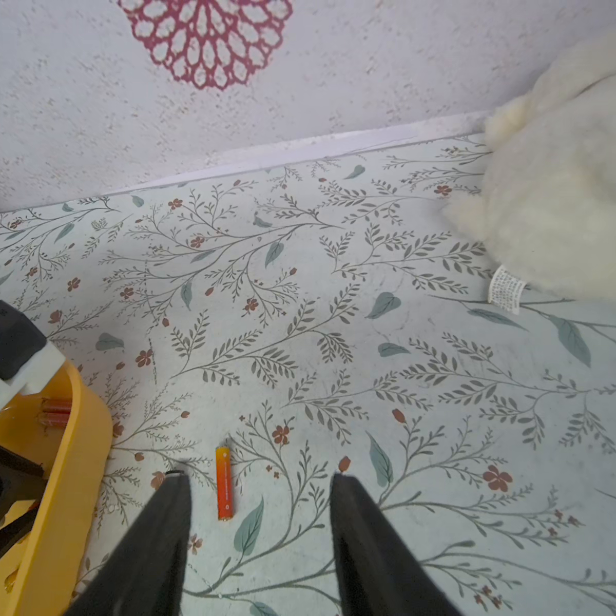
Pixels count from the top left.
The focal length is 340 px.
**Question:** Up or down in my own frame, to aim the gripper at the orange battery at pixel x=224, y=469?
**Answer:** Down

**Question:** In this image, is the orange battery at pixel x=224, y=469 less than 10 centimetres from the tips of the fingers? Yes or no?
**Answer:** No

